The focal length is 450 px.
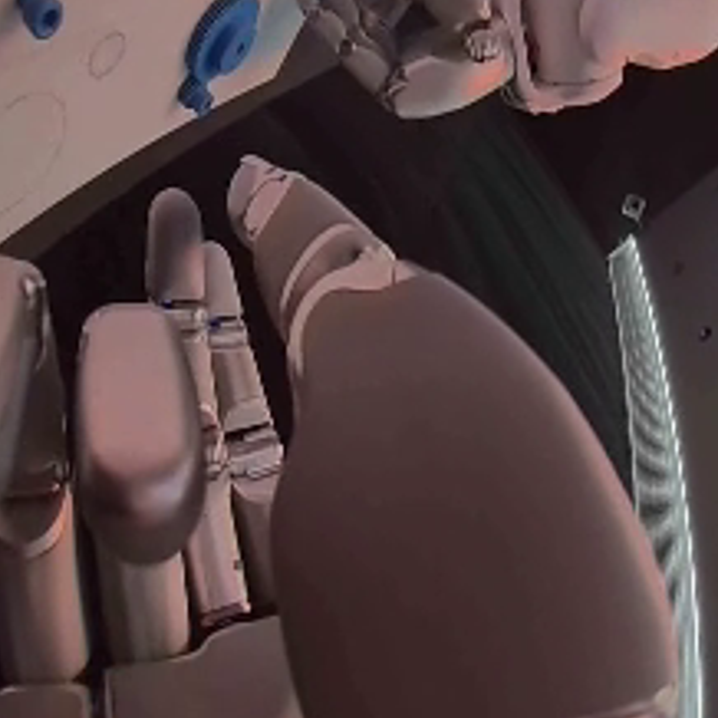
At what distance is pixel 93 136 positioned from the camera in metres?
0.221

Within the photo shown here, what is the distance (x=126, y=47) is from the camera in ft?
0.626

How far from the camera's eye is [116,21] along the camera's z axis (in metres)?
0.170

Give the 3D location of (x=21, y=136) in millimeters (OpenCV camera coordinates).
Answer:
(-160, -86, 163)

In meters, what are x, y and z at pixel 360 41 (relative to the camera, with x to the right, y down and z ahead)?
(0.003, -0.184, 0.289)

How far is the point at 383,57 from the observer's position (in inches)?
11.32

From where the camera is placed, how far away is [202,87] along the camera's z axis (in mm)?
273

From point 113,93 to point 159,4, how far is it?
5.0 centimetres

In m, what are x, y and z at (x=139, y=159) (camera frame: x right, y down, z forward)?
(-0.179, -0.132, 0.322)

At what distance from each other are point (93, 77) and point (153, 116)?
0.284 ft

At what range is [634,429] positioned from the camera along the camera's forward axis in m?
2.298

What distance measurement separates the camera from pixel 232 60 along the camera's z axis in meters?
0.269

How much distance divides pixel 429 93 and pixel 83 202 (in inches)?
10.39

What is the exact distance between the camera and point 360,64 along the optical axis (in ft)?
0.960

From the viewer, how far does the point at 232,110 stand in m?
0.415
